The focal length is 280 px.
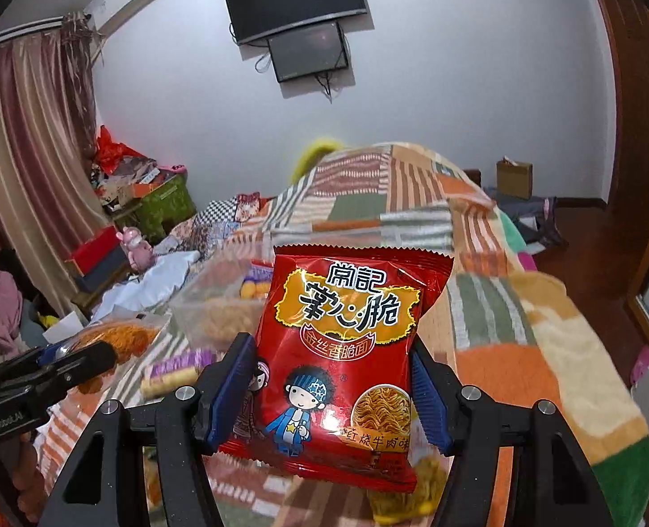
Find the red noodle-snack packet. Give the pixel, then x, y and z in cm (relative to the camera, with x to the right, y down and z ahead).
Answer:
[342,368], at (0.7, 4.0, 10.0)

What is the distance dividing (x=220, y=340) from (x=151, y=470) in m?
0.171

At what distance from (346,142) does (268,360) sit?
1.564 m

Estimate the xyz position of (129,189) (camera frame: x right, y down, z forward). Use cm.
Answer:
(-114.8, -44.6, 129.4)

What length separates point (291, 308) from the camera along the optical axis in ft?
0.390

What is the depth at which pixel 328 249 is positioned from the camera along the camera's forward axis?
0.133 metres

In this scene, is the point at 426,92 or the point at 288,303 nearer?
the point at 288,303

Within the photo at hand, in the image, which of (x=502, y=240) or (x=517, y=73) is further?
(x=517, y=73)

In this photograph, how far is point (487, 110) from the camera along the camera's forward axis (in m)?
1.202

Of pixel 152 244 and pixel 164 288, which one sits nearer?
pixel 164 288

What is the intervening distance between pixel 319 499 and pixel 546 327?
0.950 feet

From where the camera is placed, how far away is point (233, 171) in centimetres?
166.7

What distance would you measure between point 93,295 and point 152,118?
1.327 m

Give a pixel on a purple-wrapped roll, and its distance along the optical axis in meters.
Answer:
[173, 373], 0.254 meters

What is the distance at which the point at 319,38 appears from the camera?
1070mm

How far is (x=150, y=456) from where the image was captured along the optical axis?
176 mm

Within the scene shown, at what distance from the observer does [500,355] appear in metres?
0.215

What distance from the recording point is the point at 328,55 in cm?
112.8

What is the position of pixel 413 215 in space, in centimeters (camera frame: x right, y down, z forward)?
(14.4, -7.8, 42.8)
